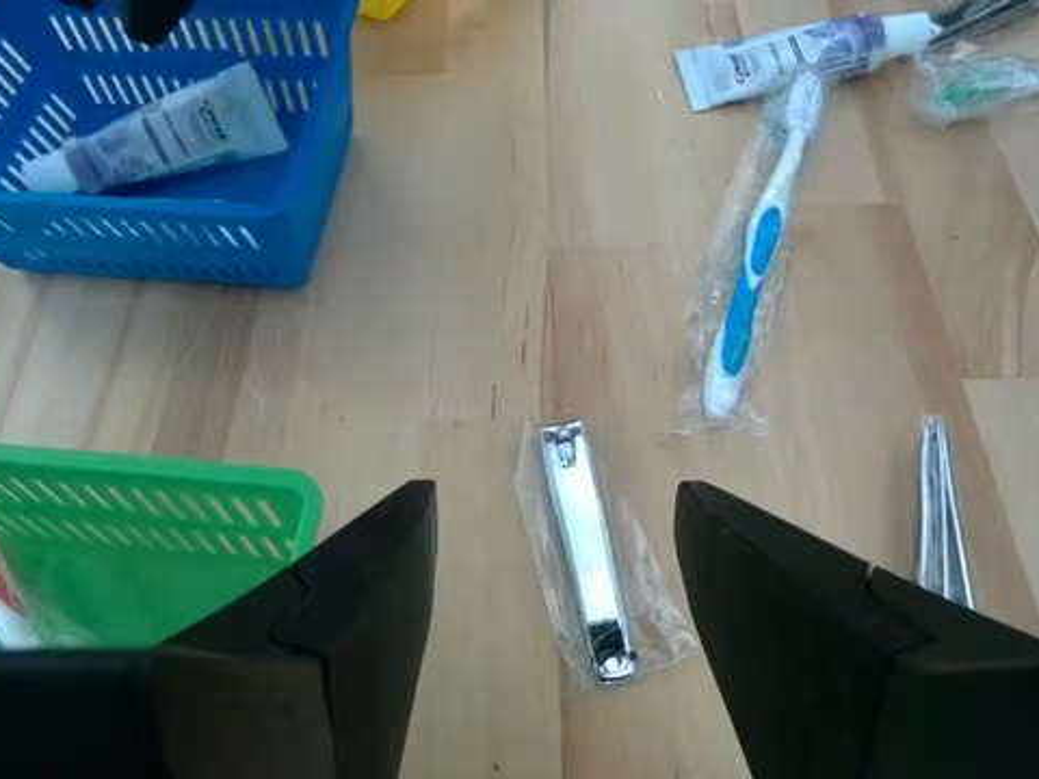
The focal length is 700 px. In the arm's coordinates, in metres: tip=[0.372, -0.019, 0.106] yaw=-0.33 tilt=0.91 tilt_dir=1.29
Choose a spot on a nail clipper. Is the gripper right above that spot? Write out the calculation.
Nail clipper: pixel (583, 550)
Going straight down, the gripper lands at: (556, 662)
Gap right in the picture: about 0.010 m
Gap up in the picture: about 0.030 m
Picture right, in the arm's axes = (cos(yaw), sin(yaw)) = (cos(-0.33), sin(-0.33)) = (0.946, -0.324)
Picture up, in the arm's axes = (-sin(yaw), cos(yaw)) = (0.324, 0.946)
Move = gap right * picture right + gap up * picture up = 0.010 * (0.946, -0.324) + 0.030 * (0.324, 0.946) = (0.019, 0.025) m
Target = tip + move = (0.372, -0.019) + (0.019, 0.025) = (0.391, 0.006) m
Length of the move = sqrt(0.019^2 + 0.025^2) = 0.031 m
Lined up (within 0.02 m)? 0.031 >= 0.02, so no
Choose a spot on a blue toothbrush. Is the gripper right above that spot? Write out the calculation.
Blue toothbrush: pixel (750, 258)
Going straight down, the gripper lands at: (556, 662)
Gap right in the picture: about 0.076 m
Gap up in the picture: about 0.135 m
Picture right, in the arm's axes = (cos(yaw), sin(yaw)) = (cos(-0.33), sin(-0.33)) = (0.946, -0.324)
Picture up, in the arm's axes = (-sin(yaw), cos(yaw)) = (0.324, 0.946)
Move = gap right * picture right + gap up * picture up = 0.076 * (0.946, -0.324) + 0.135 * (0.324, 0.946) = (0.116, 0.103) m
Target = tip + move = (0.372, -0.019) + (0.116, 0.103) = (0.488, 0.084) m
Length of the move = sqrt(0.116^2 + 0.103^2) = 0.155 m
Lined up (within 0.02 m)? 0.155 >= 0.02, so no
